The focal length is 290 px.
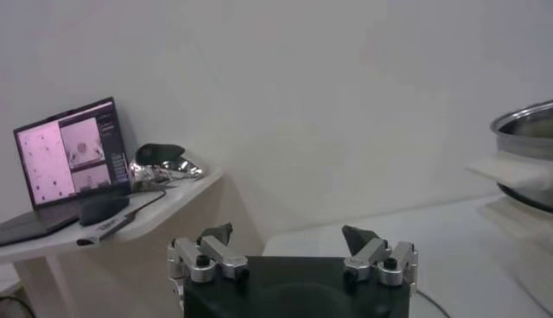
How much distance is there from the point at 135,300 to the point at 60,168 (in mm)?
472

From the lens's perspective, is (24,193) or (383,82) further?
(24,193)

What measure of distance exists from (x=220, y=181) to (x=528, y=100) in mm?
725

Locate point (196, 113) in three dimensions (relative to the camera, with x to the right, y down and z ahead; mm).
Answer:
(-209, -120, 731)

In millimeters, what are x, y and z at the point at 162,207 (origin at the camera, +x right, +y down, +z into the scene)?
(-200, 82, 493)

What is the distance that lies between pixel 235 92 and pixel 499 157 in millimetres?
549

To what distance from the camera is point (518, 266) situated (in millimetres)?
414

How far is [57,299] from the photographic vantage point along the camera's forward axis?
772 millimetres

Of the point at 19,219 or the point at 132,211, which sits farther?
the point at 19,219

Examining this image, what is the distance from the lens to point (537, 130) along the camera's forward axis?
388mm

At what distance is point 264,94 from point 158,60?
0.289 m

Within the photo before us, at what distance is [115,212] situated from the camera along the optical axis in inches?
21.10

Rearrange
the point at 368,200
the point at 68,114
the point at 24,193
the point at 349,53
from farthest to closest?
the point at 24,193, the point at 68,114, the point at 368,200, the point at 349,53

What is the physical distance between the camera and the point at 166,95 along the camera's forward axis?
73.4 centimetres

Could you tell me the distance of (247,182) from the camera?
74.9cm

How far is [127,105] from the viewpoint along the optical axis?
0.760 m

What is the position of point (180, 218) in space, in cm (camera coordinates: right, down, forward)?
(-27.8, 16.4, 80.7)

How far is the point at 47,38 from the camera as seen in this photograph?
759 mm

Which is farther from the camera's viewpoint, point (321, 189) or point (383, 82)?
point (321, 189)

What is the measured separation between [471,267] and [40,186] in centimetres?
105.7

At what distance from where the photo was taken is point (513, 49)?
1.901 ft

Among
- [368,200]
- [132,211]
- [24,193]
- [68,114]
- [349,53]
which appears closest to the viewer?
[132,211]

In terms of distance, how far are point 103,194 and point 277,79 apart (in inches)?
21.16
